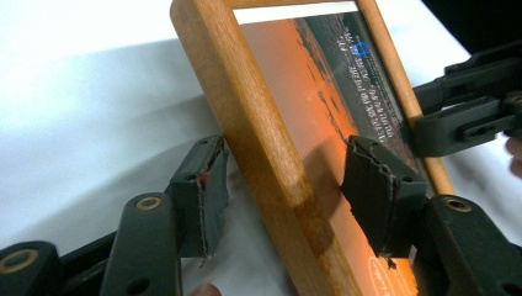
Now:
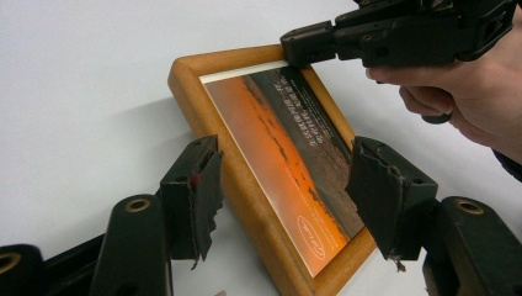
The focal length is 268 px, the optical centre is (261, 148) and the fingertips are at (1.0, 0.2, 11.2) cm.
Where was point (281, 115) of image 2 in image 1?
[346, 92]
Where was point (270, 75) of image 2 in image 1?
[331, 24]
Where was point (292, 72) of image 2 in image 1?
[358, 22]
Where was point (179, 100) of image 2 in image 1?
[191, 49]
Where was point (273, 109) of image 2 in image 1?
[337, 81]
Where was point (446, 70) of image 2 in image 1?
out of view
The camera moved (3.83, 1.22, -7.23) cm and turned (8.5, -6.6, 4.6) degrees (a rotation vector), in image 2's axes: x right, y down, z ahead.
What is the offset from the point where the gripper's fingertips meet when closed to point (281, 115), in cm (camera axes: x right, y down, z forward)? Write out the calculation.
Same point in image 1: (346, 92)
Lens distortion: small
Without the rotation = (346, 92) rotated by (-8.5, 6.6, -4.6) degrees = (376, 123)
Parallax in x = 376 - 281 = 95 px
Pixels from centre = 376 - 261 = 115 px
Depth = (focal length · move right - pixels from centre · move ahead) / parallax = (268 · 3.83 - 115 · (-7.23)) / 95 = (1026.44 - (-831.45)) / 95 = 1857.89 / 95 = 19.6 cm
Right of the camera = (x - centre x) · depth / focal length = (281 - 261) · 19.6 / 268 = 1.5 cm
Down from the camera = (y - centre y) · depth / focal length = (115 - 148) · 19.6 / 268 = -2.4 cm
From the fingertips = (right, down, depth) - fingertips = (1.5, -2.4, 19.6) - (1.0, 0.2, 11.2) = (0.5, -2.6, 8.4) cm
Would closing now pinch that exact spot? no
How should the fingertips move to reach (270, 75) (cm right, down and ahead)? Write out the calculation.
Same point in image 1: (331, 24)
Lens distortion: small
Without the rotation = (331, 24) rotated by (-8.5, 6.6, -4.6) degrees = (352, 60)
Parallax in x = 352 - 270 = 82 px
Pixels from centre = 352 - 261 = 91 px
Depth = (focal length · move right - pixels from centre · move ahead) / parallax = (268 · 3.83 - 91 · (-7.23)) / 82 = (1026.44 - (-657.93)) / 82 = 1684.37 / 82 = 20.5 cm
Right of the camera = (x - centre x) · depth / focal length = (270 - 261) · 20.5 / 268 = 0.7 cm
Down from the camera = (y - centre y) · depth / focal length = (75 - 148) · 20.5 / 268 = -5.6 cm
From the fingertips = (right, down, depth) - fingertips = (0.7, -5.6, 20.5) - (1.0, 0.2, 11.2) = (-0.3, -5.8, 9.3) cm
Would closing now pinch that exact spot? no
